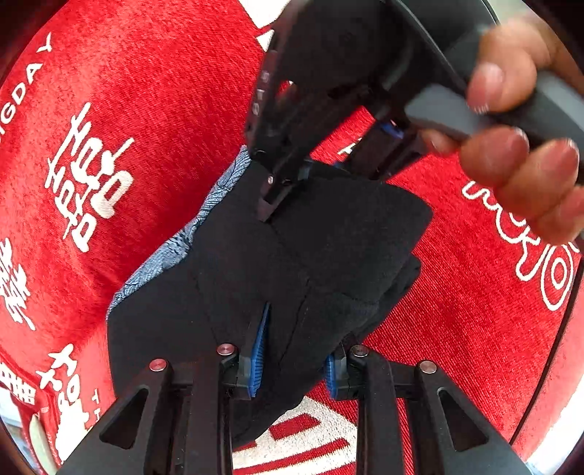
What's the camera's distance to point (121, 219) (centimetres)? Looks like 21.3 cm.
How much farther away does point (453, 165) sit than point (226, 367) (centimetres)? That's about 11.0 cm.
hey which is further back, point (450, 267) or point (261, 395) That would be point (450, 267).
How far away does point (164, 88) sit from the point where this was shot (centimetres)? The camera is 15.6 cm from point (164, 88).
Tell me the distance between the camera and point (313, 429). (in centimetres) 12.4 cm or so.
